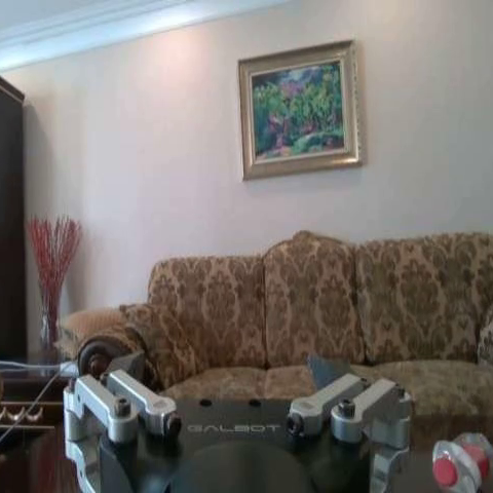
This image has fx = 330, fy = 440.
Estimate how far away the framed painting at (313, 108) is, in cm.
218.6
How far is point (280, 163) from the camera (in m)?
2.293
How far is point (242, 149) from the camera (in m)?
2.333
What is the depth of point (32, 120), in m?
2.727
